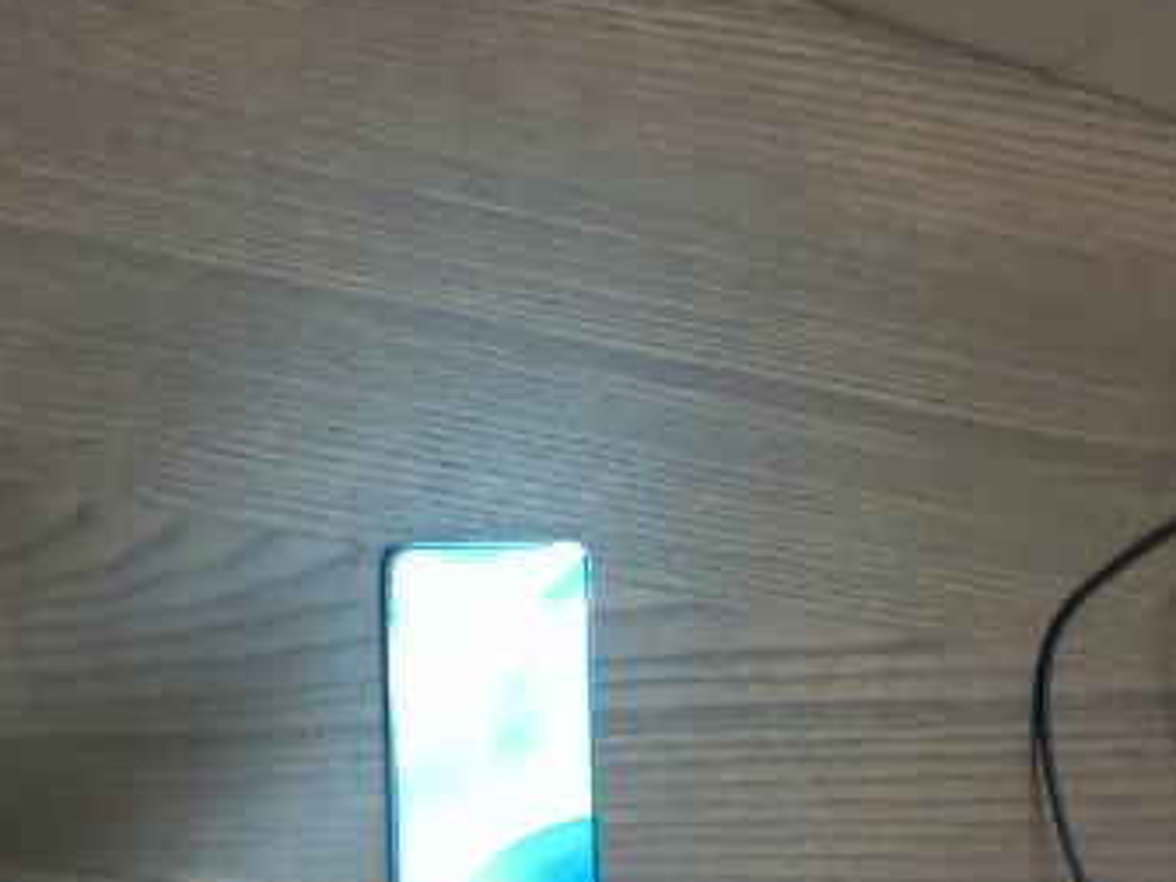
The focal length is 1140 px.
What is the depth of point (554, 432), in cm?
43.0
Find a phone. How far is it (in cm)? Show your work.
Pixel: (491, 603)
Edges: (391, 769), (594, 763)
Apparent size = sqrt((594 - 391)^2 + (769 - 763)^2) = 203 px
True size: about 7.4 cm
Distance = focal length * true size / apparent size = 1140 * 7.4 / 203 = 41.6 cm
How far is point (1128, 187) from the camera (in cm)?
51.0
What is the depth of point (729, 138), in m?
0.457
